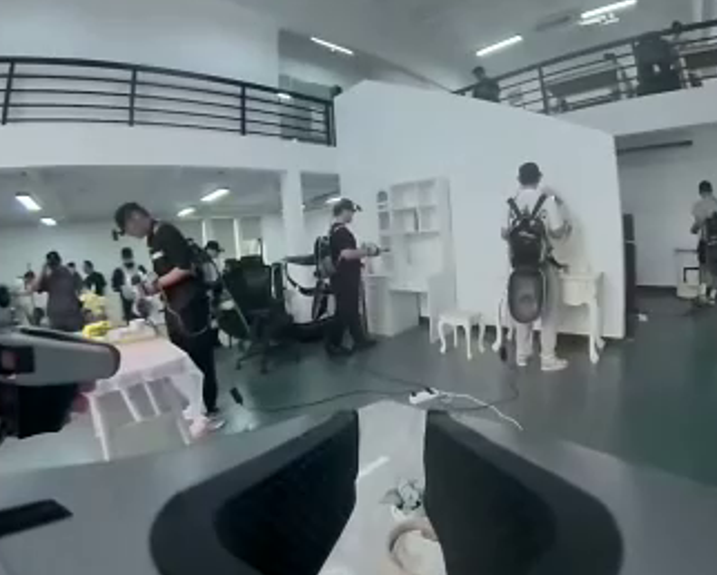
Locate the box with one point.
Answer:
(415, 571)

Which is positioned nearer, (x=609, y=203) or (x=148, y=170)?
(x=609, y=203)

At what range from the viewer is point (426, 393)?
2.525m

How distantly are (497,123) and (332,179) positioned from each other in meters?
2.981

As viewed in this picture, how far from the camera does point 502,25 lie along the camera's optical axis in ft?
18.103

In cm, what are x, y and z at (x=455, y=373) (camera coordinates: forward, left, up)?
(285.9, -83.9, -76.9)

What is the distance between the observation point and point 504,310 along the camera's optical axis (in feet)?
10.471

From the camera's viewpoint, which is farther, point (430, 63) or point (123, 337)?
point (430, 63)

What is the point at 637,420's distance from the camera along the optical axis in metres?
1.666

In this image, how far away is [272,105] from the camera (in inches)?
178.18

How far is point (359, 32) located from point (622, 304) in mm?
6139

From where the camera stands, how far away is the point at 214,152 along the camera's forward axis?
381.6 cm

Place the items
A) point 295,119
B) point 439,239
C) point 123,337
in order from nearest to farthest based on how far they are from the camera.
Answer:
point 123,337
point 439,239
point 295,119

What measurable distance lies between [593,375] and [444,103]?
328.4 cm

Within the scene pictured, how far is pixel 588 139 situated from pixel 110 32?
5.651m

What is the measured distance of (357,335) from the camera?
3.890 meters

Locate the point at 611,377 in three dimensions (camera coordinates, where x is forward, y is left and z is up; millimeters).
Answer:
(2228, -1979, -780)

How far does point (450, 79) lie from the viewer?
6776mm
